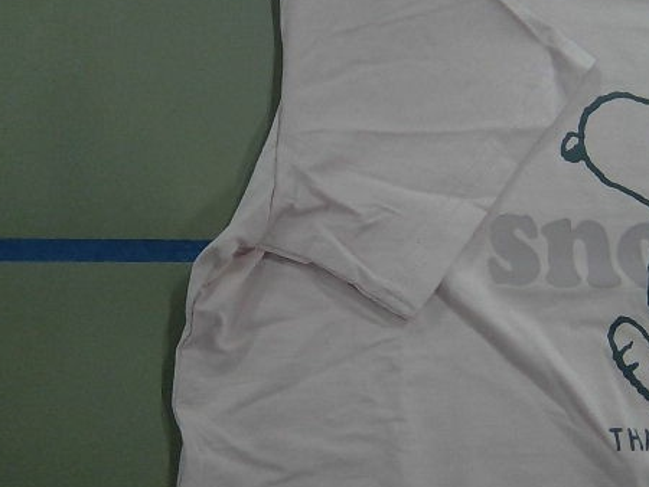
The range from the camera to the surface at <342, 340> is 30.3 centimeters.
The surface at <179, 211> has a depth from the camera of 30.3 centimeters.
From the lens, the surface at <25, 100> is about 30.0 centimeters away.
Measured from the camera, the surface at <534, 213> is 33.0 centimeters away.
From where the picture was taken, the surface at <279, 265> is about 30.4 centimeters away.
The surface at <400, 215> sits 31.6 centimeters from the camera.
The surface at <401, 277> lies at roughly 31.0 centimeters from the camera.
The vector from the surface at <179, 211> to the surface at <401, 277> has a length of 10.6 centimeters.
